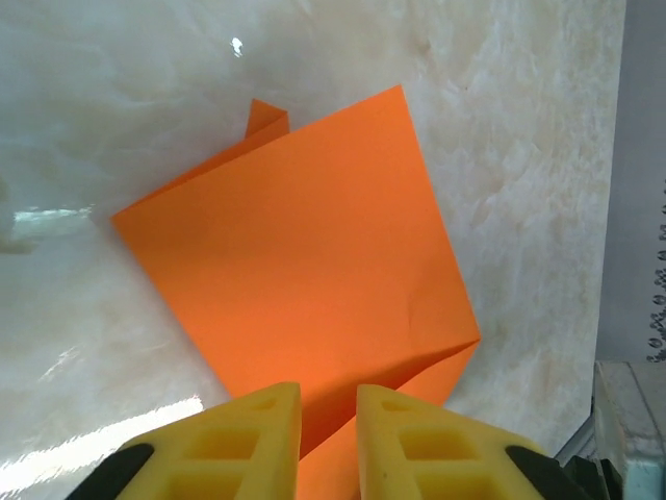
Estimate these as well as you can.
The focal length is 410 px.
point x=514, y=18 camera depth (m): 0.29
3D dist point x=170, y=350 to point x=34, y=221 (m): 0.06
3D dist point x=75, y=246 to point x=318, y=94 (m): 0.11
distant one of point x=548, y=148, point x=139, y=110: point x=548, y=148
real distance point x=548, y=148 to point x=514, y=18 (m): 0.12
